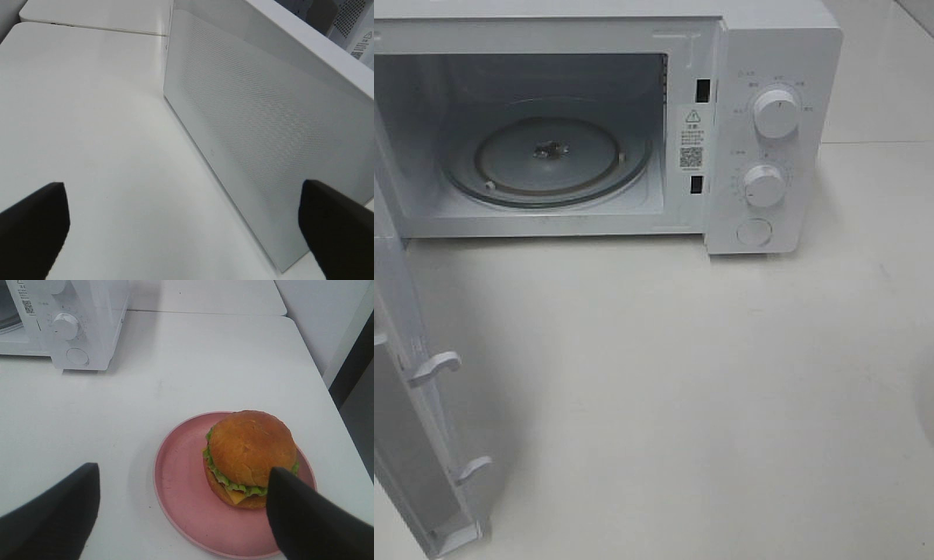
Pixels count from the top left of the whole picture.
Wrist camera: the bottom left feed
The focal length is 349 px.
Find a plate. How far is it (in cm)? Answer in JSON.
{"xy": [180, 496], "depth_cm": 38.8}
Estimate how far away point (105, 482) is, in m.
0.420
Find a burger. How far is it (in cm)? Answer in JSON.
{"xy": [251, 455], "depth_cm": 31.8}
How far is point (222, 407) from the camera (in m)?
0.507
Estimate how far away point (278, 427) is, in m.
0.337
